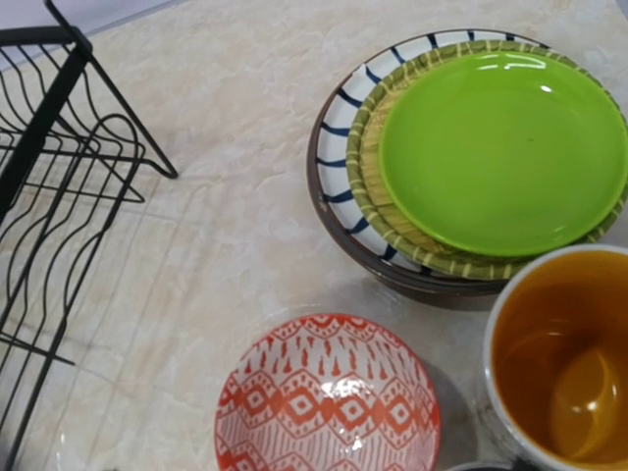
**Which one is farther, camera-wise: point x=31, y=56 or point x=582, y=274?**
Point x=31, y=56.

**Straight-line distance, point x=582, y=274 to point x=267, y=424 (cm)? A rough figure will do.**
19 centimeters.

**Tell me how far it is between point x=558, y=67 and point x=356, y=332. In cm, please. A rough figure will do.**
21 centimeters.

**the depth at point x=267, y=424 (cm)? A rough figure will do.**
28 centimeters.

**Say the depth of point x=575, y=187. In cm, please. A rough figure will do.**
27 centimeters.

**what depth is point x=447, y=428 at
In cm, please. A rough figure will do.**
27 centimeters.

